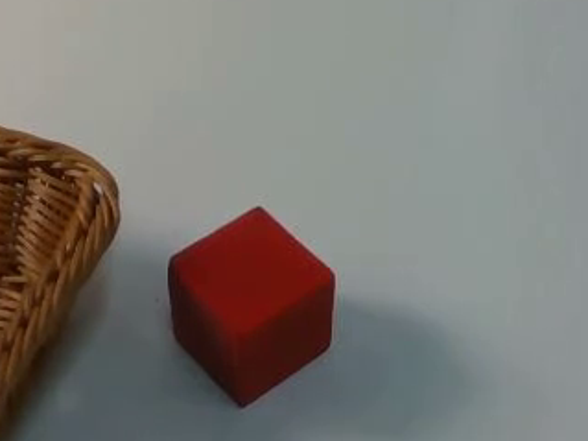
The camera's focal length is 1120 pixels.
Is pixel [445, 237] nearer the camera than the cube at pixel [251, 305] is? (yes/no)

No.

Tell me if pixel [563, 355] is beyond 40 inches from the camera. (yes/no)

No.

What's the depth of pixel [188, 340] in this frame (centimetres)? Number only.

47.3

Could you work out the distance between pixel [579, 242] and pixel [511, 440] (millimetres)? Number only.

119

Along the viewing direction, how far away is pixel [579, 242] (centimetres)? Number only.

53.5

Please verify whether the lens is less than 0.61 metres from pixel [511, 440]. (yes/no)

Yes.

